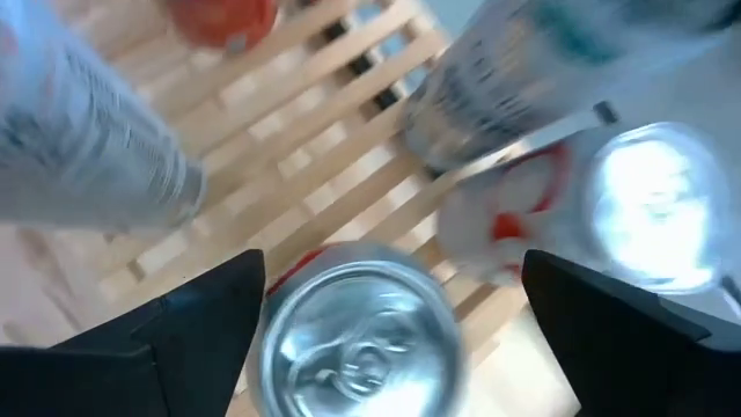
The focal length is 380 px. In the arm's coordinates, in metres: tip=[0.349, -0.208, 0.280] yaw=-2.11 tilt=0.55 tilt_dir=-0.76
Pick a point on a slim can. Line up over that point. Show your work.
Slim can: at (610, 198)
Where the gripper would land: (404, 269)
Offset right in the image ≈ 0.064 m
Offset up in the image ≈ 0.021 m
Image right, in the arm's axes = (cos(yaw), sin(yaw)) = (cos(-2.11), sin(-2.11)) = (-0.513, -0.858)
Image up, in the arm's axes = (-sin(yaw), cos(yaw)) = (0.858, -0.513)
Move = offset right × image right + offset up × image up = 0.064 × (-0.513, -0.858) + 0.021 × (0.858, -0.513) = (-0.015, -0.066) m
Target = tip + move = (0.349, -0.208) + (-0.015, -0.066) = (0.334, -0.274) m
Distance to move = √((-0.015)² + (-0.066)²) = 0.068 m
Lined up already (within 0.02 m)? 0.068 ≥ 0.02, so no
